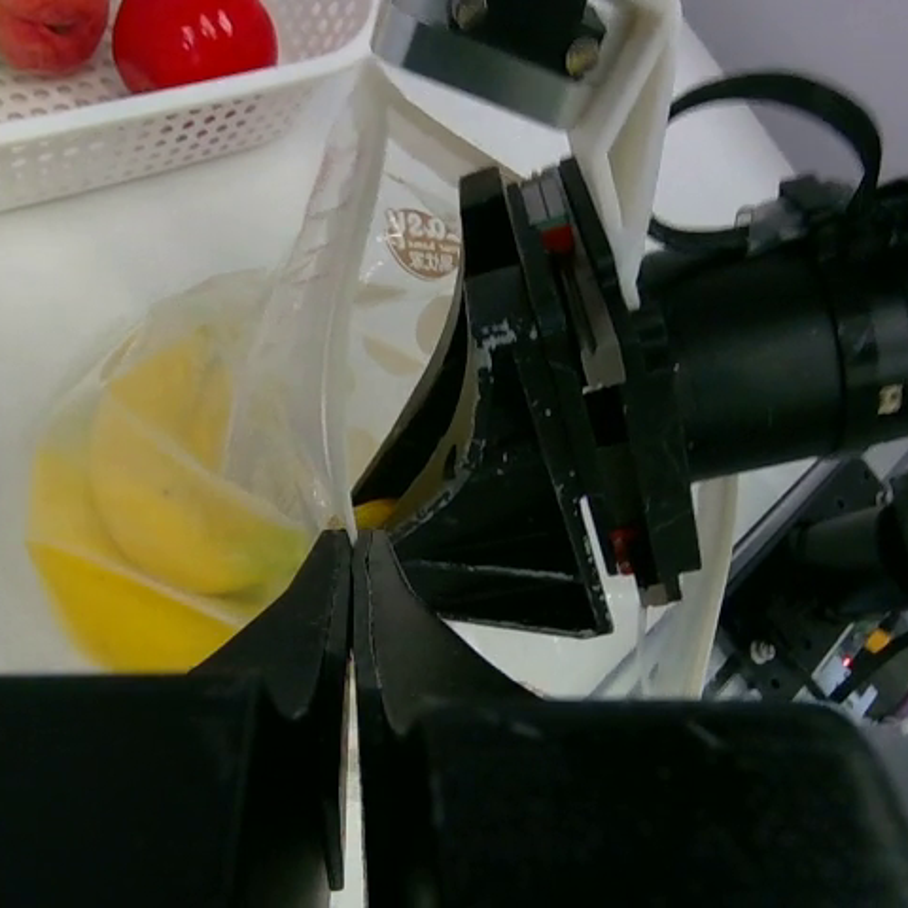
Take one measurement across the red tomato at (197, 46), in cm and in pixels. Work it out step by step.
Real size ≈ 7.9 cm
Edge pixels: (114, 46), (277, 46)
Apparent size = 277 − 114 = 163 px
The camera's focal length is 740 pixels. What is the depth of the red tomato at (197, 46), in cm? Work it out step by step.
Depth = focal length × real size / apparent size = 740 × 7.9 / 163 = 35.9 cm
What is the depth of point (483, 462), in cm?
17.3
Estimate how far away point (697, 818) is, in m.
0.030
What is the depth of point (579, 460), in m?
0.159
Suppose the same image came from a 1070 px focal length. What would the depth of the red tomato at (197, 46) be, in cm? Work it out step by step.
Depth = focal length × real size / apparent size = 1070 × 7.9 / 163 = 51.9 cm
